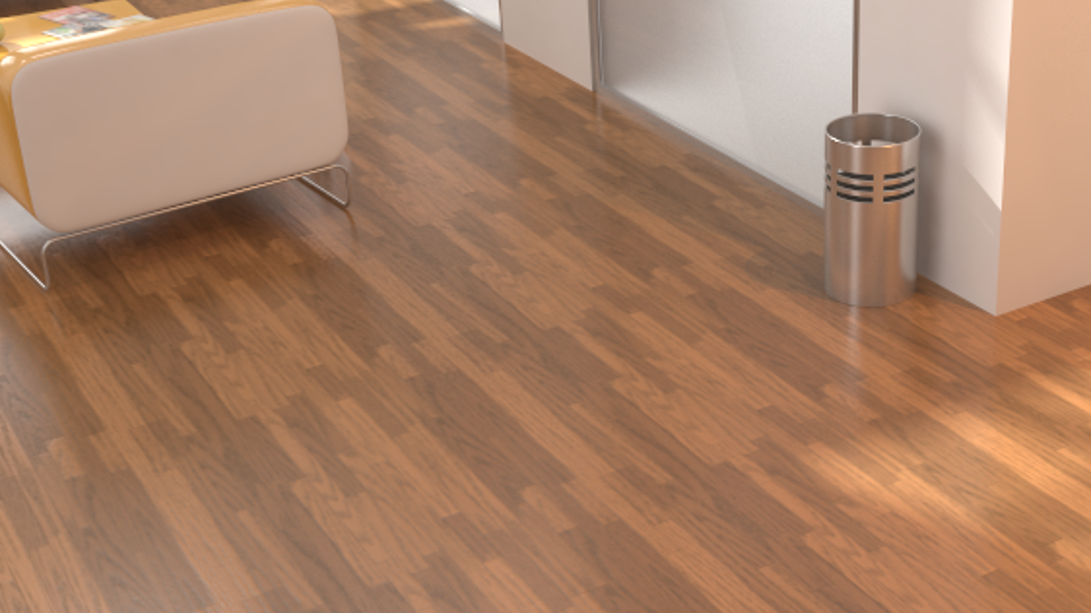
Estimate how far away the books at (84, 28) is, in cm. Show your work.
Opposite edges: (44, 33), (112, 18)
Physical size ≈ 25.7 cm
Size in pixels = √((112 - 44)² + (33 - 18)²) = 70 px
Focal length ≈ 1720 px
Distance = focal length · physical size / size in pixels = 1720 · 25.7 / 70 = 631.5 cm
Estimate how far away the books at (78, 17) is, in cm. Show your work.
Opposite edges: (37, 14), (115, 20)
Physical size ≈ 29.5 cm
Size in pixels = √((115 - 37)² + (20 - 14)²) = 78 px
Distance = focal length · physical size / size in pixels = 1720 · 29.5 / 78 = 650.5 cm
